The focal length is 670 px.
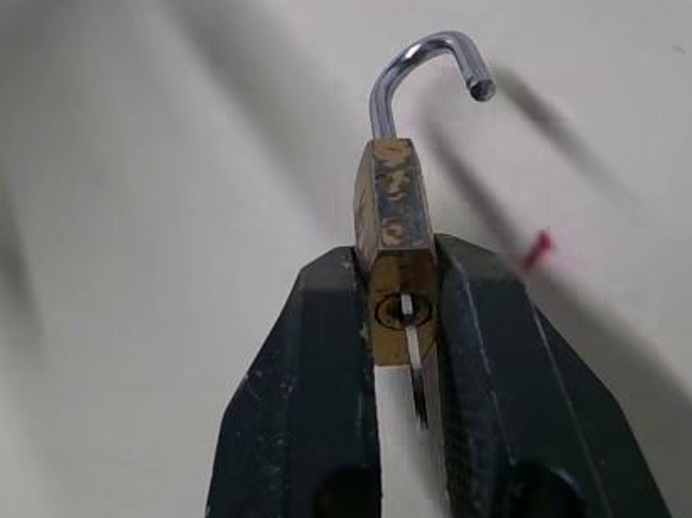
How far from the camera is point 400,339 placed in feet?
0.312

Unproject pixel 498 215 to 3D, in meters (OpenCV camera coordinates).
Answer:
(0.024, -0.007, 0.107)

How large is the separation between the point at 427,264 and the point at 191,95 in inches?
3.42

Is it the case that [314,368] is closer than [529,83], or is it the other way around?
[314,368]

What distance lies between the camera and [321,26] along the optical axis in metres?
0.136

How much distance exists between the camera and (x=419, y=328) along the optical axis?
3.72 inches

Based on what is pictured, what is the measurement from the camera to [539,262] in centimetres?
10.2

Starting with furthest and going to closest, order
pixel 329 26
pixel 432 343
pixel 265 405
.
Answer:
pixel 329 26, pixel 432 343, pixel 265 405

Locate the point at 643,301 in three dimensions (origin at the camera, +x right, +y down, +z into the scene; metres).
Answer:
(0.041, 0.006, 0.094)

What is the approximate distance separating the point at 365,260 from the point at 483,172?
30 millimetres

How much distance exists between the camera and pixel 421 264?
0.089 meters

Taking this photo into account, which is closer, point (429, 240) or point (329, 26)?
point (429, 240)

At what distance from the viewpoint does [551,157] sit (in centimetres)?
10.5

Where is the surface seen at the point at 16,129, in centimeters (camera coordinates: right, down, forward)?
(-9.2, -3.6, 18.0)

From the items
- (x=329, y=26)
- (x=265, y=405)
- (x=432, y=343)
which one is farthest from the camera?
(x=329, y=26)

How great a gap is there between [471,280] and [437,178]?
3.6 centimetres

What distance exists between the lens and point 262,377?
0.074 metres

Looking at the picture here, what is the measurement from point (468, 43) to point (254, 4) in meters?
0.065

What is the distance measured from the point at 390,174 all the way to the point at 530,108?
0.030 meters

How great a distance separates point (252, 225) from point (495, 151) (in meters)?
0.050

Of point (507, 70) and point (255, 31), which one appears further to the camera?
point (255, 31)

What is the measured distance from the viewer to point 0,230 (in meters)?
0.170

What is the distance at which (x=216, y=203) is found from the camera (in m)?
0.138
